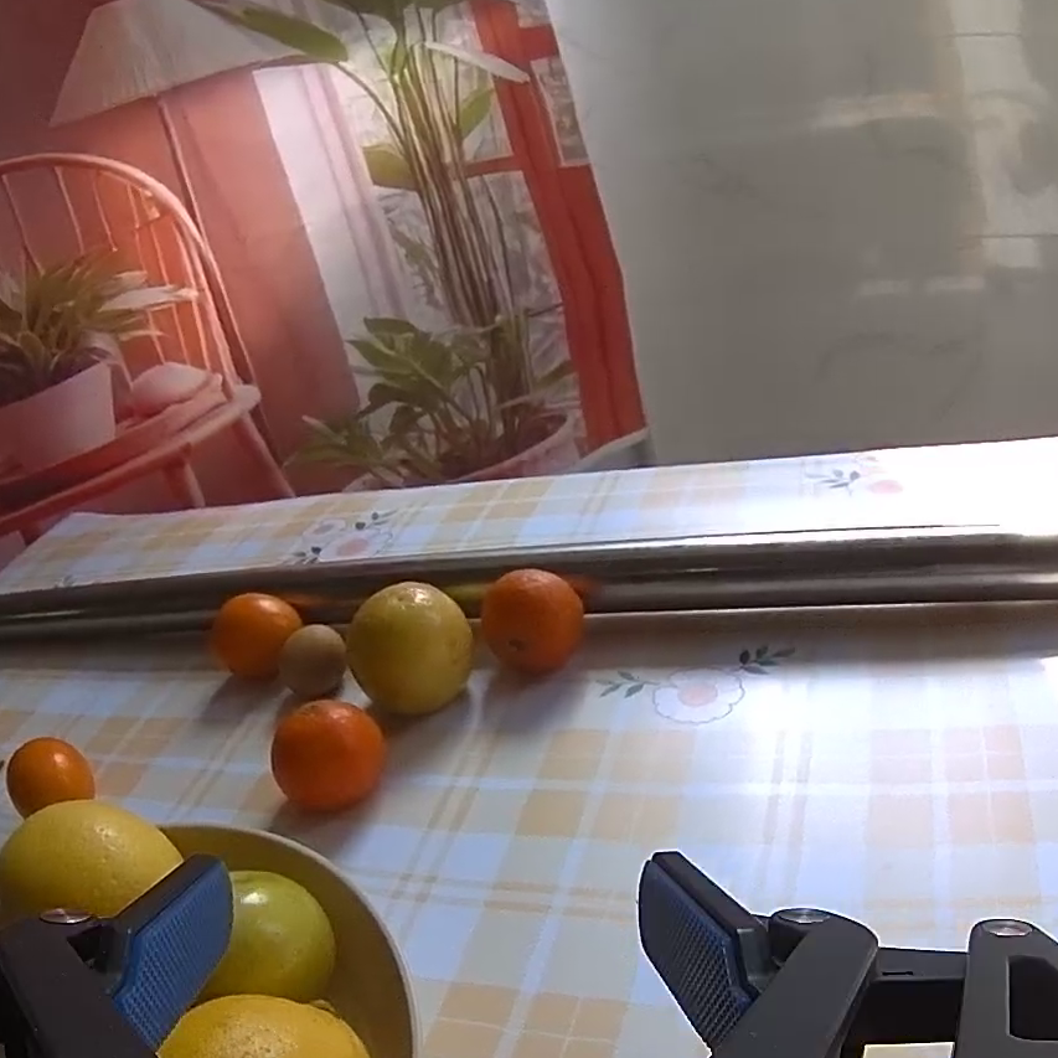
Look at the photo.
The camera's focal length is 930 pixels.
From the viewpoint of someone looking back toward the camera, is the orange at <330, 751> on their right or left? right
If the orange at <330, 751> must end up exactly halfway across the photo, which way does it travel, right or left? right
